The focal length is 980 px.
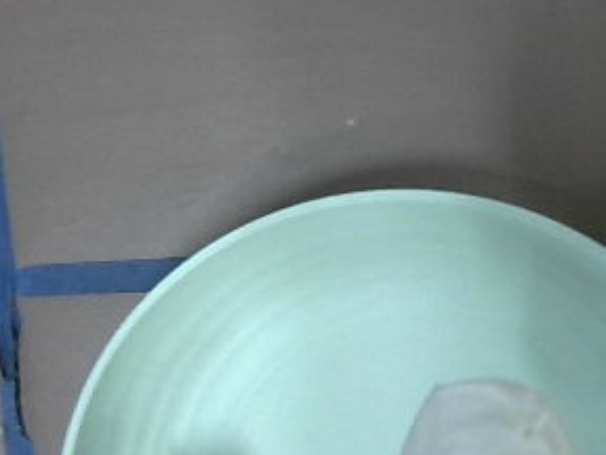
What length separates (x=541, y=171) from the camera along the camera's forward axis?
275 mm

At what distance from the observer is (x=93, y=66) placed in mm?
299

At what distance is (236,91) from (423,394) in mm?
106

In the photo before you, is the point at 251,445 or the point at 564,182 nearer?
the point at 564,182

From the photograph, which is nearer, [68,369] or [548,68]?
[548,68]

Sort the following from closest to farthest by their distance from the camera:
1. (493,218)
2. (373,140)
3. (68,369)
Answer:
(493,218) < (373,140) < (68,369)

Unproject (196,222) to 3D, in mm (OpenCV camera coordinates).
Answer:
(-32, -2, 300)

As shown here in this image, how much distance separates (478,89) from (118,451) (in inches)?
5.95

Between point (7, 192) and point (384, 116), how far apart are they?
11.9 cm

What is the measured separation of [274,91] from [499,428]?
160mm

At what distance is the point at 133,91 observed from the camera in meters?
0.297

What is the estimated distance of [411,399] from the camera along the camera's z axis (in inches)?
11.42

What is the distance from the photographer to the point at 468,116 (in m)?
0.277

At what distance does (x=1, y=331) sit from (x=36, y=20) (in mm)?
98

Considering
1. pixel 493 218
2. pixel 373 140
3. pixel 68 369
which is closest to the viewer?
pixel 493 218

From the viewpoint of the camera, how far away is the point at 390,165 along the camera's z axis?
11.21 inches

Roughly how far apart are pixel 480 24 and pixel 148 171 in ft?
0.355

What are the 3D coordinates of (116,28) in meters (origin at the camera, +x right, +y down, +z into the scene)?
(-0.054, -0.059, 0.295)

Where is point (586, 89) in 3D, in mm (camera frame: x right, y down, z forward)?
(80, -39, 269)

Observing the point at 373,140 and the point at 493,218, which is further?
the point at 373,140

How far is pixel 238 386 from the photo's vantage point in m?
0.299

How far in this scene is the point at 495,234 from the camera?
0.862 feet

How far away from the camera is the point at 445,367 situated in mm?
286
